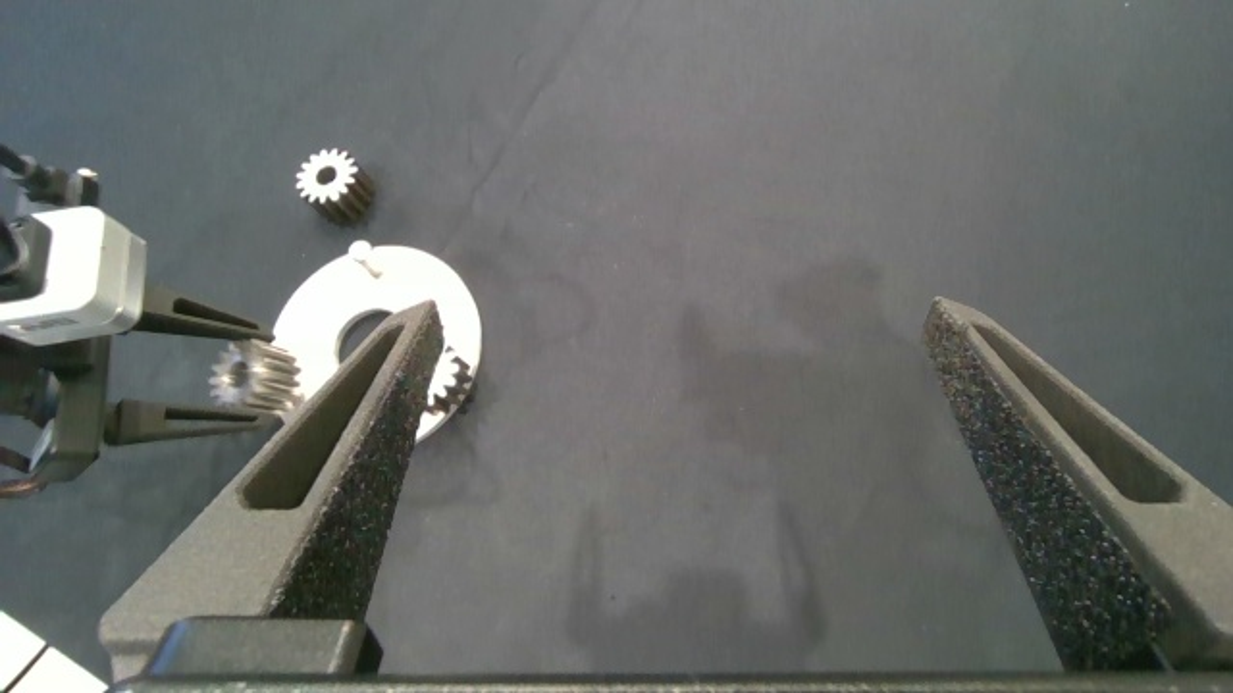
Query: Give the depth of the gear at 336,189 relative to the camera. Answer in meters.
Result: around 0.416 meters
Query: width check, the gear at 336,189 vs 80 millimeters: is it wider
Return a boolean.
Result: false
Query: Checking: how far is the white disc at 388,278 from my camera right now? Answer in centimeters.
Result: around 40.7 centimeters
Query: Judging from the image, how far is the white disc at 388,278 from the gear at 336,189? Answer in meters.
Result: around 0.072 meters
